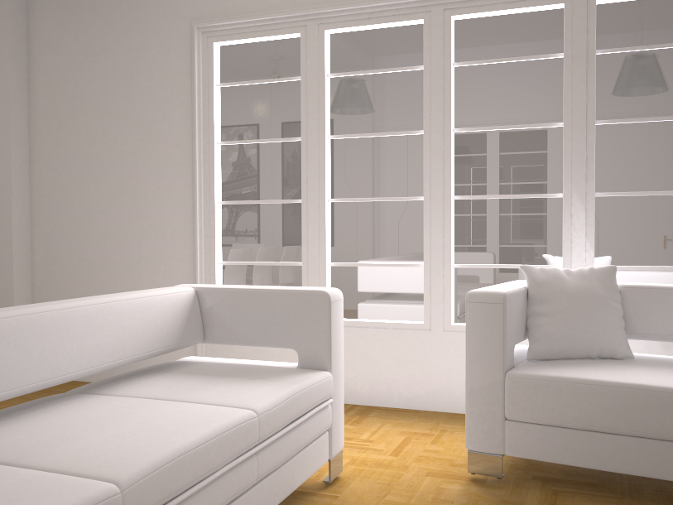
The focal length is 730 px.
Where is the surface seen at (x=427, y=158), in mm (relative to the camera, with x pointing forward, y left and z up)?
(4466, -549, 568)

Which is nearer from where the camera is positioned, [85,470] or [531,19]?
[85,470]

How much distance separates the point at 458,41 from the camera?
4.43 meters

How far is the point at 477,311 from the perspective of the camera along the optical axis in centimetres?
323

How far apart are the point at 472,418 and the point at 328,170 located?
2039 mm

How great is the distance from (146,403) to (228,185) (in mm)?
2695

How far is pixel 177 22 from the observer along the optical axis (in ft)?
16.4

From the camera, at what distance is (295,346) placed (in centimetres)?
318

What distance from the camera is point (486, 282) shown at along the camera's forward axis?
14.5 feet

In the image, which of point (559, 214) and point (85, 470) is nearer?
point (85, 470)

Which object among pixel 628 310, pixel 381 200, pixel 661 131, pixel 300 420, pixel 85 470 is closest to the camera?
pixel 85 470

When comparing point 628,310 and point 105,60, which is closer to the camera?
point 628,310

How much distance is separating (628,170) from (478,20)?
1.23 metres

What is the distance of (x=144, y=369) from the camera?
308 centimetres

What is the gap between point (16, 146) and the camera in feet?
17.5

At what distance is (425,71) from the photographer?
14.6ft

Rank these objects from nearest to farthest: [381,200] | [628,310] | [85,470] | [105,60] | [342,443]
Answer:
[85,470] < [342,443] < [628,310] < [381,200] < [105,60]

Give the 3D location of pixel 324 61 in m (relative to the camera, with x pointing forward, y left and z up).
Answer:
(4.66, 0.08, 1.21)

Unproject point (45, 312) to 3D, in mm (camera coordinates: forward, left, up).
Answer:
(2402, 965, -199)

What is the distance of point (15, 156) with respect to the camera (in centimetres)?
533

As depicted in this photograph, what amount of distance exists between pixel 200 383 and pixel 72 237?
3012 millimetres

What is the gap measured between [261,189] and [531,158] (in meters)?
1.73

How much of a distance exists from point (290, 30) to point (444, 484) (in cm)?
298
